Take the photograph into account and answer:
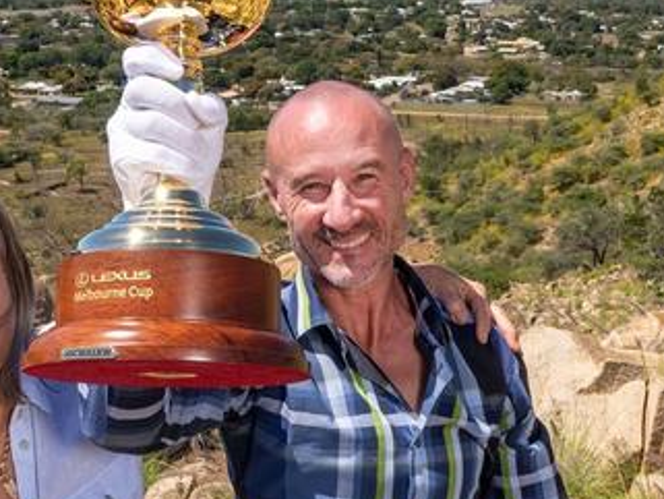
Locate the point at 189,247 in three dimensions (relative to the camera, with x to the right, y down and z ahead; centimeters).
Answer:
(-27, 0, 234)

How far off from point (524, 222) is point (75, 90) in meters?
50.0

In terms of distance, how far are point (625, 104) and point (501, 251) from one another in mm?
13137

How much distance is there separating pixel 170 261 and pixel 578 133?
122ft

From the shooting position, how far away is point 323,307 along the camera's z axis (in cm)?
250

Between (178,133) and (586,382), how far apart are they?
14.6ft

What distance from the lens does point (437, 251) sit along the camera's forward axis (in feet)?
95.0

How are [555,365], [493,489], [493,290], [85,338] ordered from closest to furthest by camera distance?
[85,338] → [493,489] → [555,365] → [493,290]

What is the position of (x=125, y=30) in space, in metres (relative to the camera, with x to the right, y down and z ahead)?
(-0.48, -0.50, 2.85)

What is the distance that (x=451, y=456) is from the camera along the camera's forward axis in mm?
2479

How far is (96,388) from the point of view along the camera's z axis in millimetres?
2336

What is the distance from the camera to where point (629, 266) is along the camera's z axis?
20.4m

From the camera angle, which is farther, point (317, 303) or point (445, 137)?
point (445, 137)

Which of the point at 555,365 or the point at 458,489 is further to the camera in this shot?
the point at 555,365

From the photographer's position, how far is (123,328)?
222 cm

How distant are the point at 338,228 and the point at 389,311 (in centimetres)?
31

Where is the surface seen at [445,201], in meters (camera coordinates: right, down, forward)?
(3.21, -1.35, 35.87)

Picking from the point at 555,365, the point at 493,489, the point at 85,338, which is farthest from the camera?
the point at 555,365

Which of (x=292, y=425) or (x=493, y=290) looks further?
(x=493, y=290)

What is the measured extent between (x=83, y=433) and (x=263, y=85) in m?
49.7

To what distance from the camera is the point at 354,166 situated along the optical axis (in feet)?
7.97

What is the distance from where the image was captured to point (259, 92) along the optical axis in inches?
1919

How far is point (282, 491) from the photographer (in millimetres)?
2394
